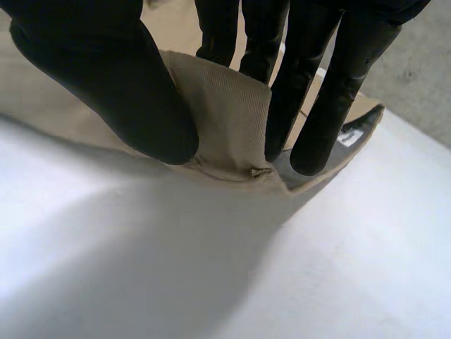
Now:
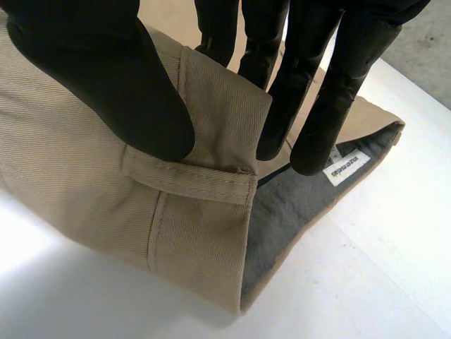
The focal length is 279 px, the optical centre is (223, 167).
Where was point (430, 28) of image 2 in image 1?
[407, 65]
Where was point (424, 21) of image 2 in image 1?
[401, 59]
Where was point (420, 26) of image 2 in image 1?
[397, 63]
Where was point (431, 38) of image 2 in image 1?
[409, 74]
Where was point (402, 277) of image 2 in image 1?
out of view
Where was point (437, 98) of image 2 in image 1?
[423, 131]
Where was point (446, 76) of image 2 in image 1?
[429, 110]
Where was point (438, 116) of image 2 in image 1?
[429, 148]
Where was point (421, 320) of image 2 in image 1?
out of view
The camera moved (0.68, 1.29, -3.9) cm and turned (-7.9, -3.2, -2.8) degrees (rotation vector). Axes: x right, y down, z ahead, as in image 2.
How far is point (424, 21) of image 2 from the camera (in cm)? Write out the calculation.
Match in image 1: (401, 59)
Lens distortion: small
Without the rotation = (401, 59) rotated by (7.9, 3.2, 2.8) degrees = (443, 17)
Disparity in x = 443 - 424 = 19 px
Pixels from centre = 443 - 223 = 220 px
Depth = (focal length * move right - pixels from centre * move ahead) / disparity = (279 * 0.68 - 220 * (-3.9)) / 19 = (189.72 - (-858)) / 19 = 1047.72 / 19 = 55.1 cm
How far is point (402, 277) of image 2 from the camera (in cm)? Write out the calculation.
Match in image 1: out of view, so can't triangulate
Estimated depth ≈ 19.9 cm
